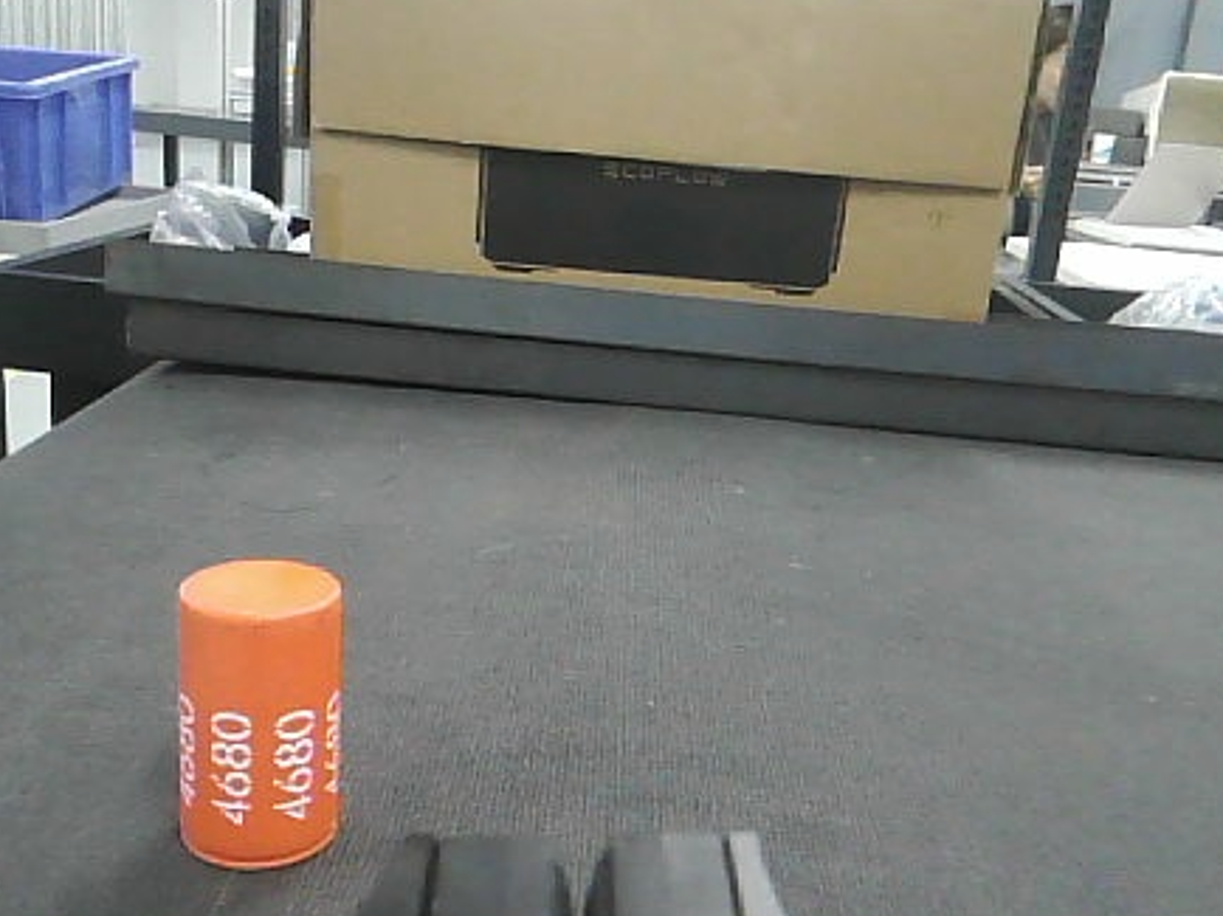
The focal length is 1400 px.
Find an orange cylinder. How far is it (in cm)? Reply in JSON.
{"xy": [260, 714], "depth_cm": 38.3}
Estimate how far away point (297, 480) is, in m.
0.742
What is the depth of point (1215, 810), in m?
0.484
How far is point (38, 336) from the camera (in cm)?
137.3
